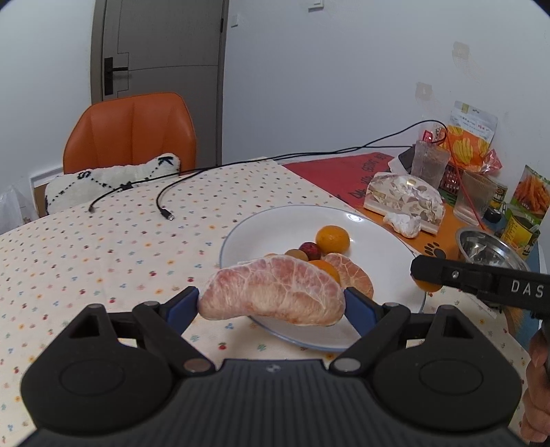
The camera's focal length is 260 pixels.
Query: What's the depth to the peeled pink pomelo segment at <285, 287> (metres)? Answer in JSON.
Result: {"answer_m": 0.14}
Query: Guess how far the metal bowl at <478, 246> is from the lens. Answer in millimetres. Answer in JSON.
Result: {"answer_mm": 293}
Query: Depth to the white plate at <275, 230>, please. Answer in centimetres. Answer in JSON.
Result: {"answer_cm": 30}
